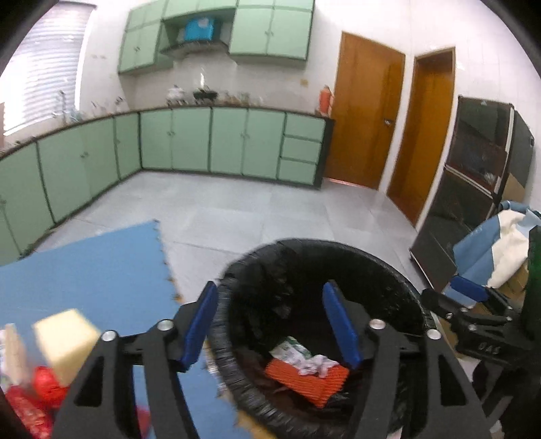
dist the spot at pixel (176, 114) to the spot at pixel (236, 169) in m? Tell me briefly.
Around 0.87 m, point to point.

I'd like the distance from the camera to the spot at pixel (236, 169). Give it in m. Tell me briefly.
Close to 1.99 m.

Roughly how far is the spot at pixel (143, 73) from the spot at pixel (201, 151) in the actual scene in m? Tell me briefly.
1.61 m

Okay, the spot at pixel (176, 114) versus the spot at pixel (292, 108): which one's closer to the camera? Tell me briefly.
Going with the spot at pixel (176, 114).

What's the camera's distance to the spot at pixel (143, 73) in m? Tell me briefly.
1.75 m from the camera.

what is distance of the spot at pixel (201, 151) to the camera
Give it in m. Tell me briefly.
Roughly 1.92 m from the viewpoint.

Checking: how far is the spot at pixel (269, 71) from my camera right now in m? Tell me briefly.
1.82 m from the camera.

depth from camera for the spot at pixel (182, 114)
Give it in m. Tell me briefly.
The camera is 1.71 m from the spot at pixel (182, 114).

